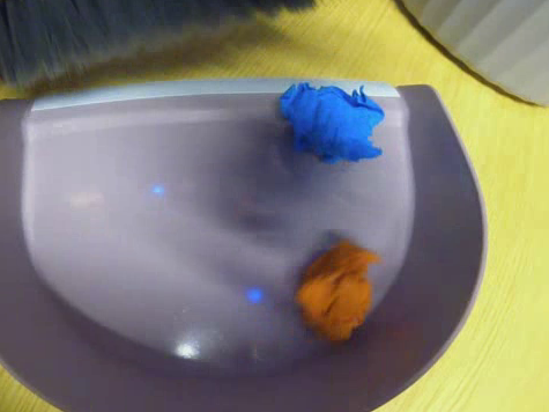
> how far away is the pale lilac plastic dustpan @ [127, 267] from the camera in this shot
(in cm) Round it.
roughly 14 centimetres
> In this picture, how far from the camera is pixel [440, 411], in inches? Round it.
roughly 6 inches
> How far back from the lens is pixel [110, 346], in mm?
roughly 127 millimetres
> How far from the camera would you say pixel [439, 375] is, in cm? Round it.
roughly 17 centimetres
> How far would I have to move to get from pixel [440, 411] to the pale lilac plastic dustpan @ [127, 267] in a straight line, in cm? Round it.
roughly 19 centimetres
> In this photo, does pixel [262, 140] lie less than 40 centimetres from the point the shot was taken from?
yep
